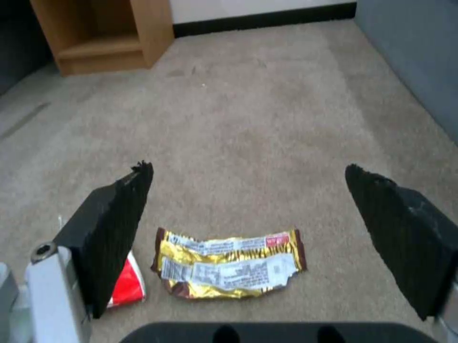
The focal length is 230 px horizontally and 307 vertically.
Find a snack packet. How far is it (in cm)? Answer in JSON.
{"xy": [236, 267], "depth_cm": 32.2}
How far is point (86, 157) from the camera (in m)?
0.559
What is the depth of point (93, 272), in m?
0.071
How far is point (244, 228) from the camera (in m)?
0.370
